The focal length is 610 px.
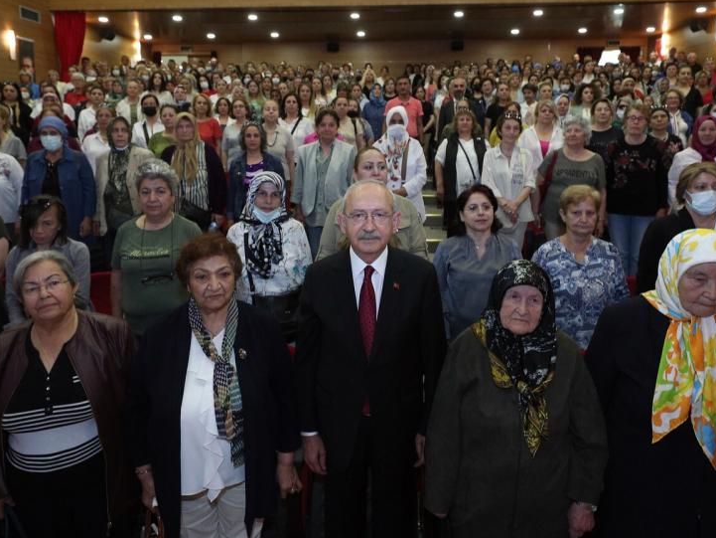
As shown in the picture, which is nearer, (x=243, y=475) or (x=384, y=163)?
(x=243, y=475)

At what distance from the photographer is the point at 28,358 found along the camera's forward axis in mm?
2314

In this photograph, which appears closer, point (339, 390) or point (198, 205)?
point (339, 390)

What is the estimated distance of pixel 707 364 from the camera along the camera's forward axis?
6.98ft

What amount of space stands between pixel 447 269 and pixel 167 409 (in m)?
1.81

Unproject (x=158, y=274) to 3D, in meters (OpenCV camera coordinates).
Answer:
(-1.13, 0.04, 3.50)

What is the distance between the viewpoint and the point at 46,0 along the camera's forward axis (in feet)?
53.8

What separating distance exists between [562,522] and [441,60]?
22.8 metres

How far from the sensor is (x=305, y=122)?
26.7ft

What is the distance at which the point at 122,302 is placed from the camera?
3527 millimetres

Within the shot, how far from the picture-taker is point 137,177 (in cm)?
363

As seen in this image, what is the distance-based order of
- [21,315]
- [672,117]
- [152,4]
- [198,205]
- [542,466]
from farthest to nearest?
[152,4]
[672,117]
[198,205]
[21,315]
[542,466]

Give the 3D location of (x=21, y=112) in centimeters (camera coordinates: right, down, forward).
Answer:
(-543, -251, 1005)

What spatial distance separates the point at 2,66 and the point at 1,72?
6.1 inches

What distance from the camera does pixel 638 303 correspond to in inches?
89.8

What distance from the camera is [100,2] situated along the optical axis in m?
16.4

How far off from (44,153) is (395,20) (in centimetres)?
1508

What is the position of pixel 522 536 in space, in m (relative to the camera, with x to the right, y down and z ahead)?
(0.60, 0.97, 2.18)

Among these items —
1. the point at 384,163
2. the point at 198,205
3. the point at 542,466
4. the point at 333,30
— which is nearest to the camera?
the point at 542,466

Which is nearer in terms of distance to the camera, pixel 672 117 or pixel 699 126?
pixel 699 126

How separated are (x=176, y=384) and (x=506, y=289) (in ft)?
4.27

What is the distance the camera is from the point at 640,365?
2197 mm

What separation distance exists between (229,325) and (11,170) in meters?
4.19
